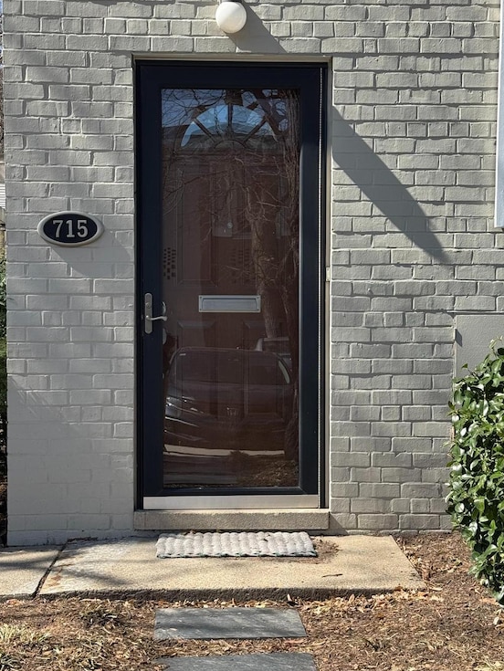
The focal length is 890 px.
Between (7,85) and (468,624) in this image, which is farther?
(7,85)

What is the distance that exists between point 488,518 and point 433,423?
4.13 feet

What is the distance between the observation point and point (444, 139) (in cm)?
503

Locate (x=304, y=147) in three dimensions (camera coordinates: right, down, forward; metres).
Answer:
(0.30, -1.06, 5.06)

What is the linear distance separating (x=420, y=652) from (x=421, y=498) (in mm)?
1649

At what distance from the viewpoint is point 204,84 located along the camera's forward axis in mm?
5015

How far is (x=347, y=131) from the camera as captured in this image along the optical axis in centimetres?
500

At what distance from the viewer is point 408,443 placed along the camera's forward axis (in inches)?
198

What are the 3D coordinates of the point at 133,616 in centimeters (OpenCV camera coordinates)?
(-52, 124, 392)

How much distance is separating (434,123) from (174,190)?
150 cm

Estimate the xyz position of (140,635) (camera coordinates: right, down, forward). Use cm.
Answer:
(-47, 125, 371)

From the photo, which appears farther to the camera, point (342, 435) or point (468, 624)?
point (342, 435)

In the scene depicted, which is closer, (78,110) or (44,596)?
(44,596)

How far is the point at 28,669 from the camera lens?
323 centimetres

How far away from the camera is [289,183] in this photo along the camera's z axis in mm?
5102

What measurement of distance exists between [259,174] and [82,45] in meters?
1.19

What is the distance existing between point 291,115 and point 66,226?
1412 millimetres

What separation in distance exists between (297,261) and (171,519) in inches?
63.7

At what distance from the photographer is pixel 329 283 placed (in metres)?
5.05

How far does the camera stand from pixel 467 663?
10.8ft

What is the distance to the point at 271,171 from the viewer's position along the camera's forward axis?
16.7 ft
